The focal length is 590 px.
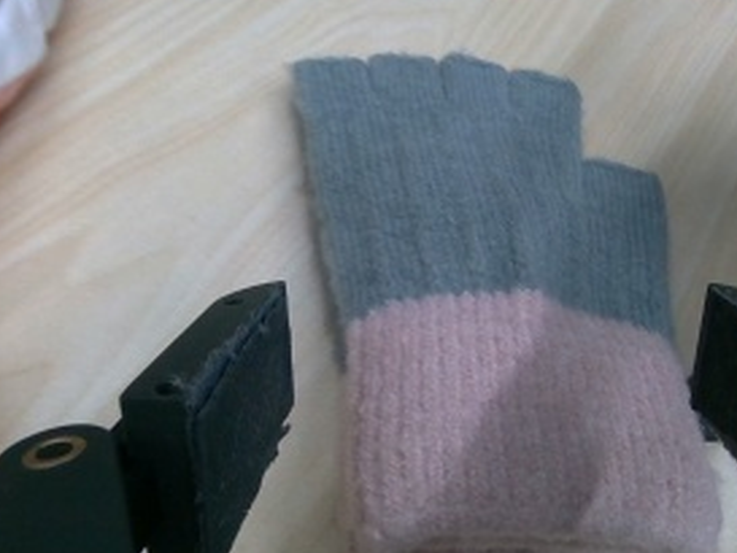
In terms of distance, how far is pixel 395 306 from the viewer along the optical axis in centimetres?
14.6

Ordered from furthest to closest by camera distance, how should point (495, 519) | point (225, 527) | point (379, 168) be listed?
point (379, 168), point (495, 519), point (225, 527)

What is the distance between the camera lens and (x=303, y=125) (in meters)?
0.195

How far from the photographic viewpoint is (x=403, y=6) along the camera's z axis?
228 millimetres

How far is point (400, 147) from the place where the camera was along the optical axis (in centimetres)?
17.7

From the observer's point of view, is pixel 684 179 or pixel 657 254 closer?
pixel 657 254

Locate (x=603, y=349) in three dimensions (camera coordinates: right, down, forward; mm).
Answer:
(60, 19, 144)

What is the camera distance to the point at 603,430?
127mm

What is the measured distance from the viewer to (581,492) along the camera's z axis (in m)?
0.120

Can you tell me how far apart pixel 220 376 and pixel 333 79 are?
0.452 feet

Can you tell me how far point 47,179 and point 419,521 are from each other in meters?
0.140

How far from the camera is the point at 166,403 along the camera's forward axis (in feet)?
0.221

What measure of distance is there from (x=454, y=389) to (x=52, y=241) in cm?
11.6

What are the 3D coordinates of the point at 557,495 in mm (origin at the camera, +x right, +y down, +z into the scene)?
(40, 47, 120)

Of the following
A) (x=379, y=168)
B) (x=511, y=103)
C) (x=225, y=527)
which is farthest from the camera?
(x=511, y=103)

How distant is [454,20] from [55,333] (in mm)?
175

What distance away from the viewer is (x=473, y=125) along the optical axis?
188 millimetres

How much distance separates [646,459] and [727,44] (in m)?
0.211

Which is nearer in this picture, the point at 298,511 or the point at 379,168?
the point at 298,511

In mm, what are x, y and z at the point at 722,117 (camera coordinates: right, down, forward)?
(143, -65, 221)

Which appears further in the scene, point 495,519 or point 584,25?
point 584,25

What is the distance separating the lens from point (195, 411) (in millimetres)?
69

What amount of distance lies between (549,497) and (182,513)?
8.0 cm
